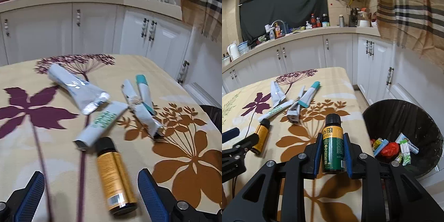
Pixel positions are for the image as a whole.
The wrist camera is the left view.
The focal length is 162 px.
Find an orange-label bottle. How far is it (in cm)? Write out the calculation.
Location: (115, 179)
Opposite edges: (100, 180), (127, 171)
Size in the image = √((127 − 100)² + (180 − 171)²) = 28 px
True size ≈ 2.3 cm
Distance from the camera = focal length × true size ÷ size in the image = 162 × 2.3 ÷ 28 = 13.3 cm
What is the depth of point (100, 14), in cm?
83.3
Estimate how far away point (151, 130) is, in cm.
17.0
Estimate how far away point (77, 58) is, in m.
0.320
